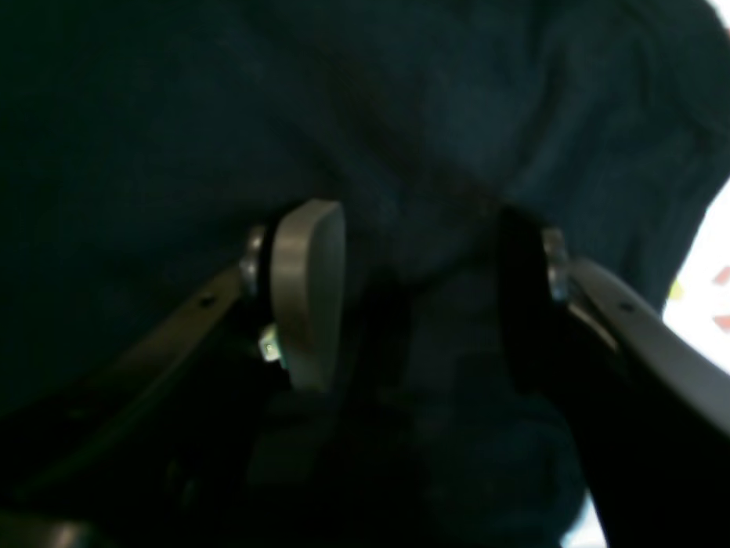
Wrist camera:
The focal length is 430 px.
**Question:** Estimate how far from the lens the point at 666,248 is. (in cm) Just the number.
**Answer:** 13.9

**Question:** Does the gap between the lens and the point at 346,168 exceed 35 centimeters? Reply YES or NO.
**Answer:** NO

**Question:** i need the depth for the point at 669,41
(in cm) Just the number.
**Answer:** 13.5

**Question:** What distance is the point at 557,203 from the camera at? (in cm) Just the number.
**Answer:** 14.0

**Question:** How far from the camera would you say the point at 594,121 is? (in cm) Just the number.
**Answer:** 13.7

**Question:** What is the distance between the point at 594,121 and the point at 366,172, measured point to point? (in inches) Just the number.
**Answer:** 3.1

